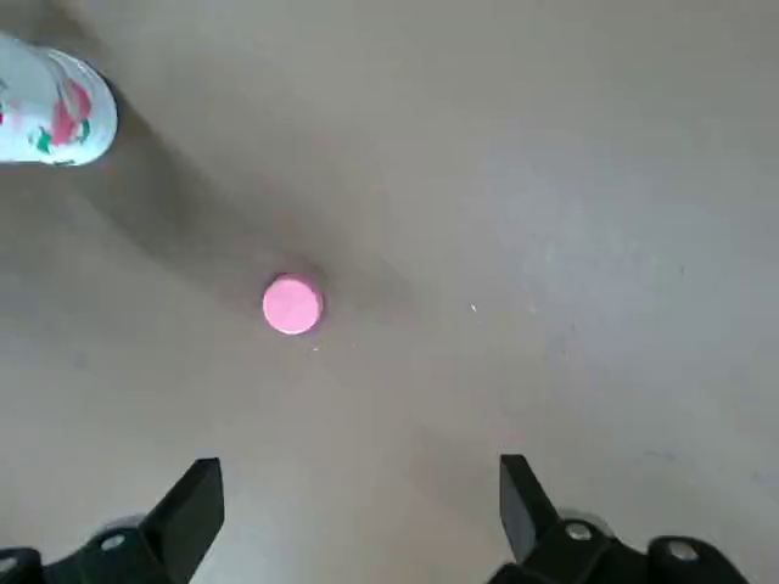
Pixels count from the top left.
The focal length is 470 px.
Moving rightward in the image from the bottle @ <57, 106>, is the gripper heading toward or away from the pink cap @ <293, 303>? toward
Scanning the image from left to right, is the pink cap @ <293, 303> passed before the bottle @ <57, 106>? no
